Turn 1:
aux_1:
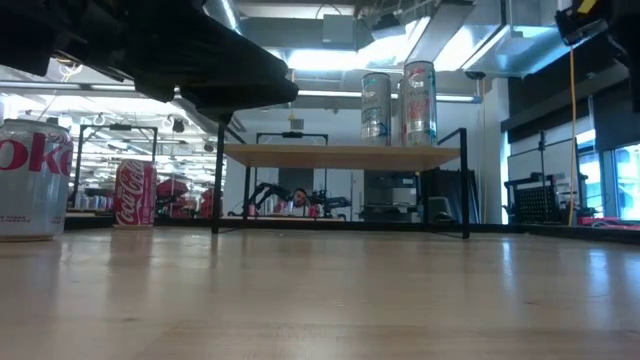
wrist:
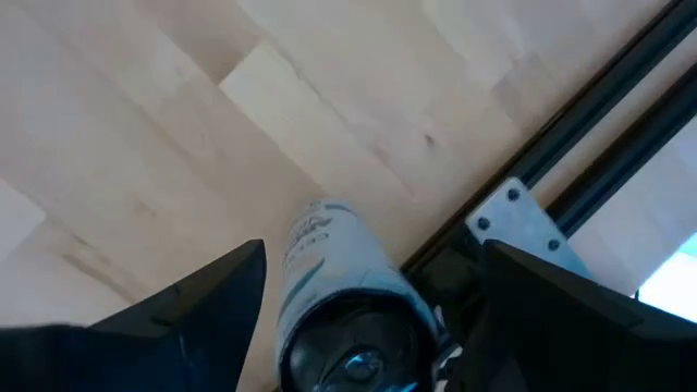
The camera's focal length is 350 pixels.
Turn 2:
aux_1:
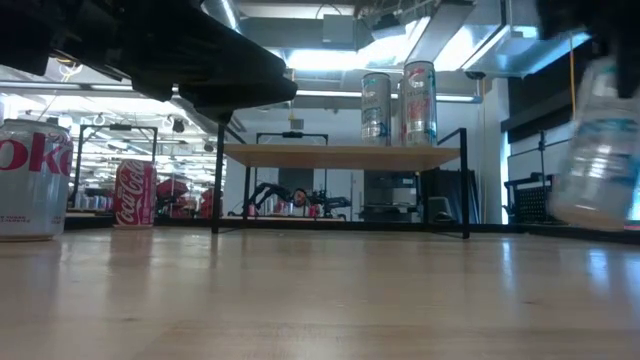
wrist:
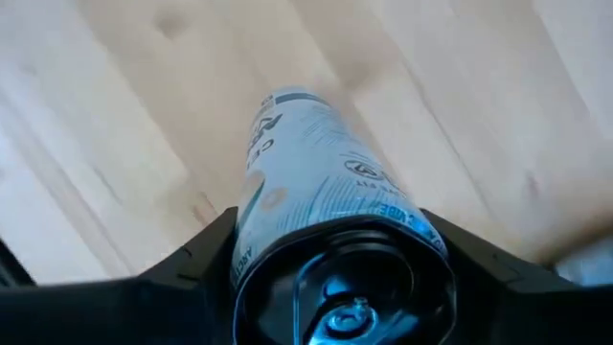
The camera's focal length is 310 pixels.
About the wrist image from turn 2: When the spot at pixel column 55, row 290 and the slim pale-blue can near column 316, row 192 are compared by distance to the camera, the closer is the spot at pixel column 55, row 290.
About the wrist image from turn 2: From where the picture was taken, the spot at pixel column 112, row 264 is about 11.1 inches away.
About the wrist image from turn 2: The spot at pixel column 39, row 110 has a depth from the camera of 10.6 inches.
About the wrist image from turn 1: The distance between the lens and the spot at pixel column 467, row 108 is 10.3 inches.
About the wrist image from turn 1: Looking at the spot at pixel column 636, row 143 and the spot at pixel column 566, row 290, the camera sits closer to the spot at pixel column 566, row 290.
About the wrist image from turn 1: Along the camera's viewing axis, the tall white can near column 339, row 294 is 5.1 inches out.
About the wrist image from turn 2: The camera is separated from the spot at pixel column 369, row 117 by 9.4 inches.
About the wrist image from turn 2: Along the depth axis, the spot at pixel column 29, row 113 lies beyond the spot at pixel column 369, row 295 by 8.0 inches.
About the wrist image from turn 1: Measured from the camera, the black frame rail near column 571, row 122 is 10.2 inches away.
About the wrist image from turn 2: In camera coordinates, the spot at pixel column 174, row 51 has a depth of 9.8 inches.
